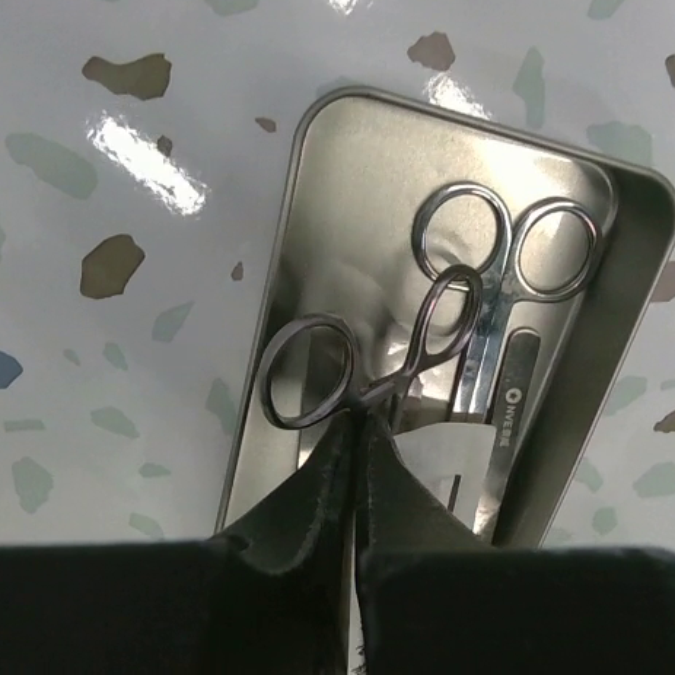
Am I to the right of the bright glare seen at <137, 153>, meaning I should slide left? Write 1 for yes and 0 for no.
1

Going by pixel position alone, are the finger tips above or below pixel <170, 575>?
above

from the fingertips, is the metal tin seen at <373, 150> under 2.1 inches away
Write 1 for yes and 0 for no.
0

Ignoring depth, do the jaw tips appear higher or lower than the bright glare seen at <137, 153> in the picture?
lower

